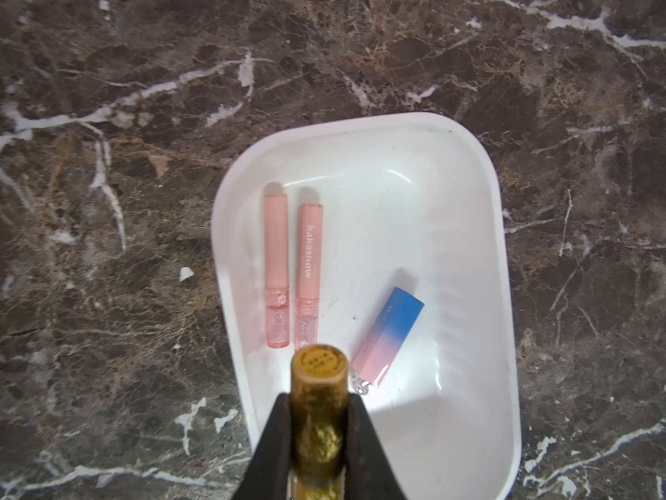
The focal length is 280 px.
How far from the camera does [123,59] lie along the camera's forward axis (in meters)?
0.181

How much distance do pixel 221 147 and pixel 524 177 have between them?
0.250 metres

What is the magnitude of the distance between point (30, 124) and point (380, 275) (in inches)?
10.26

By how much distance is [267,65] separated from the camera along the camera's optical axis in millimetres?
200

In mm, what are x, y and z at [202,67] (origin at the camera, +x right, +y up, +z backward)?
(-91, 119, -191)

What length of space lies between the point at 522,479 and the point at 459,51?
36.3cm

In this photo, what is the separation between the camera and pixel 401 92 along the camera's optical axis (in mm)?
221

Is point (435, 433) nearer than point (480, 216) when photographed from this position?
No

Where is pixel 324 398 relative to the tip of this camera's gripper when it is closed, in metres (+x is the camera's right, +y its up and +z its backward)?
(0.003, 0.012, 0.018)

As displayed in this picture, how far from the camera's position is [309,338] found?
0.202 m

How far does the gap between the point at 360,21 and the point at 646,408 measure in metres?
0.433

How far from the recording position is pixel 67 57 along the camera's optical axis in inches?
6.86

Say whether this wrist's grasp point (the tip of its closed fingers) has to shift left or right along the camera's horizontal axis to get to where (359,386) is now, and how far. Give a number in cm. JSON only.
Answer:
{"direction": "right", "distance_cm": 2.4}

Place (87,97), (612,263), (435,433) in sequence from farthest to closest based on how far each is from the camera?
(612,263)
(435,433)
(87,97)

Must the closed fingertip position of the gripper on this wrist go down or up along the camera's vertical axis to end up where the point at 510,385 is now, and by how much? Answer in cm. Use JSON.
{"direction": "down", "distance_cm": 2.9}

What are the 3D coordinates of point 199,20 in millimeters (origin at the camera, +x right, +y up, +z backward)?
(-93, 149, -188)

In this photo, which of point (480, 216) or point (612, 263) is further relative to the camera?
point (612, 263)

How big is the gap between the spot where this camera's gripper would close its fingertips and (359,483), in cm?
4.1

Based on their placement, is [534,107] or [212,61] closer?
[212,61]

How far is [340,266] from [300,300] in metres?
0.041

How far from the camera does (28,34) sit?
0.555 feet

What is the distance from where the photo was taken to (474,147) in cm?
16.3

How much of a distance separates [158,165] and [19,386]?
0.174 metres

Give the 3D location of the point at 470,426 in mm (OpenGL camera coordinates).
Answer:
(105, -127, -220)

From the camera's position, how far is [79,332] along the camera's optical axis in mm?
188

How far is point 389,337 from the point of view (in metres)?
0.211

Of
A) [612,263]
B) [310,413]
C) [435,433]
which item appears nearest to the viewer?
[310,413]
